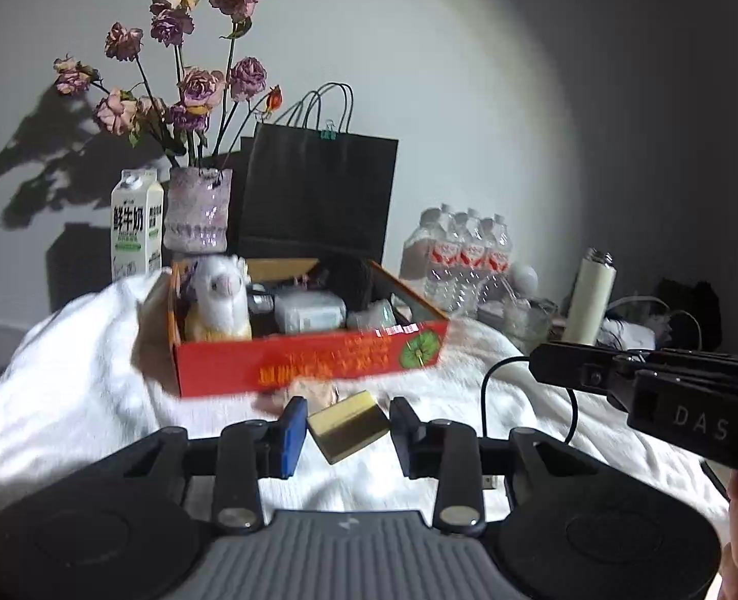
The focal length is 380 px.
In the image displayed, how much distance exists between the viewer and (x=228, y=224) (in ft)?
2.048

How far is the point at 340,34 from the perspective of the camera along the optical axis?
61.4 cm

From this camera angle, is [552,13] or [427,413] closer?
[427,413]

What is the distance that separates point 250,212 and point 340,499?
48.6cm

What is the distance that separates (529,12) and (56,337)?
1.061 meters

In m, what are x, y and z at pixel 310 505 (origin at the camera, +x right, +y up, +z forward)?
(-0.042, -0.149, 0.246)

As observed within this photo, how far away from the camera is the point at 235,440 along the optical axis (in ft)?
0.278

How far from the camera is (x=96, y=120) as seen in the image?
39.7 cm

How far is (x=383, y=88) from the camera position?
0.664 metres

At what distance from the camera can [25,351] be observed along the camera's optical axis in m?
0.266

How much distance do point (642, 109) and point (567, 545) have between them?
46.21 inches

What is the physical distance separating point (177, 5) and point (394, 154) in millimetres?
430

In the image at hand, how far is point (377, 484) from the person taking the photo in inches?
10.49

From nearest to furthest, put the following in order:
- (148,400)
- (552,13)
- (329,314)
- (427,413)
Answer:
(148,400), (427,413), (329,314), (552,13)

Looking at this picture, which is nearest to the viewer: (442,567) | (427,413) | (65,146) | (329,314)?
(442,567)

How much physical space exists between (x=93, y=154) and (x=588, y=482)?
88.5cm

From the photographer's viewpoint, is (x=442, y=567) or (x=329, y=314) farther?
(x=329, y=314)

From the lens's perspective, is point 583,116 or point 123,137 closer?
point 123,137

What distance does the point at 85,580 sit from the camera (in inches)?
1.27

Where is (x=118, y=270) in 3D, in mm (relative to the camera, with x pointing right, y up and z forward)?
(-408, 51, 526)

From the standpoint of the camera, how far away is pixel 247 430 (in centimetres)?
9.3

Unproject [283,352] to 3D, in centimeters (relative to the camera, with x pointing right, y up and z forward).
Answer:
(-8.5, -5.2, 37.0)

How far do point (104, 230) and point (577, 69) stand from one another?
3.756 ft
